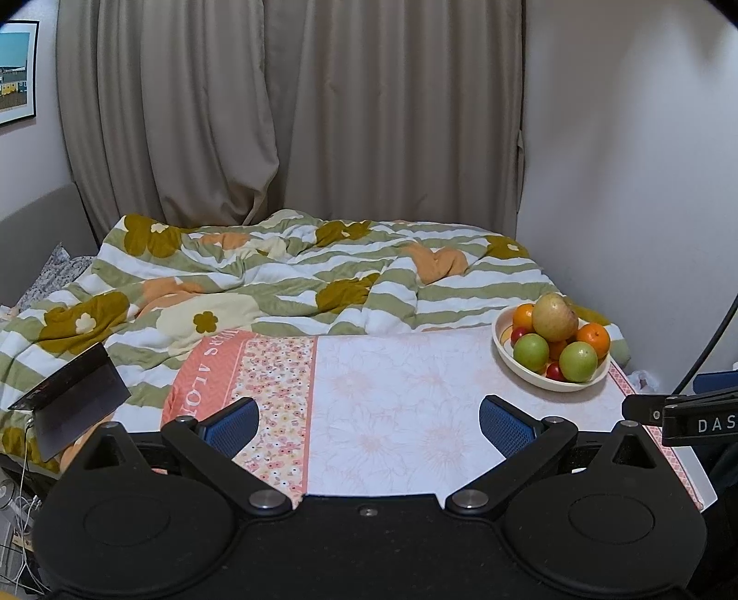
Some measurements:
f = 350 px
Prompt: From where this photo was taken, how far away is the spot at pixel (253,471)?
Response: That's 0.327 metres.

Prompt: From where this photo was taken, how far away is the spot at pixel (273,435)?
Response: That's 0.369 metres.

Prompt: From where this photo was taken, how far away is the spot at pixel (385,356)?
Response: That's 0.486 metres.

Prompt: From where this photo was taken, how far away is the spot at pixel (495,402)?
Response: That's 0.128 metres.

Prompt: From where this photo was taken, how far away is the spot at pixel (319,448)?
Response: That's 0.358 metres.

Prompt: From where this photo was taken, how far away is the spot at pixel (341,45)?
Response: That's 1.069 metres.

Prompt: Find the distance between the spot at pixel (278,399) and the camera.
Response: Estimated at 0.414 metres.

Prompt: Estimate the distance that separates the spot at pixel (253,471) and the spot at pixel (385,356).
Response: My estimate is 0.242 metres.

